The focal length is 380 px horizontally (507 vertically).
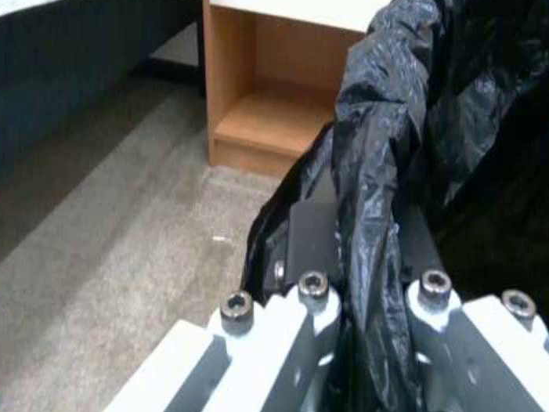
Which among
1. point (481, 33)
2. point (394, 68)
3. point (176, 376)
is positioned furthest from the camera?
point (481, 33)

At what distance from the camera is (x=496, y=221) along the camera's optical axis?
7.51 inches

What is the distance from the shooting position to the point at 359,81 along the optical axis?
0.117 m

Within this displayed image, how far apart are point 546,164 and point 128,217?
0.723 metres

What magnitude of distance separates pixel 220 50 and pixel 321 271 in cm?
78.7

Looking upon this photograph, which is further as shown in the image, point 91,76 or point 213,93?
point 213,93

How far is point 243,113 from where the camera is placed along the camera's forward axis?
3.077ft

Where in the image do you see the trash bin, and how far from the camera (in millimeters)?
(535, 110), 166 millimeters

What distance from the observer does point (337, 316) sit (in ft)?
0.294

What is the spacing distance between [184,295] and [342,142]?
56.5 cm

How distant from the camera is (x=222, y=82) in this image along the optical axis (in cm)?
86.3

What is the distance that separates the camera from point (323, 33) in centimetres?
101.2

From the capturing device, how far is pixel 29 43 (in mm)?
515

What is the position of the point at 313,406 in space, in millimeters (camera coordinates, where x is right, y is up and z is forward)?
(10, -36, 93)

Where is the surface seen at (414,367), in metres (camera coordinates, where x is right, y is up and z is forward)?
(0.031, -0.027, 0.083)

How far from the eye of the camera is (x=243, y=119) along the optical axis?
0.919 m

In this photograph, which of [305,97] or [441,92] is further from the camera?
[305,97]

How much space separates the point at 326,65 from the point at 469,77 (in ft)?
3.035
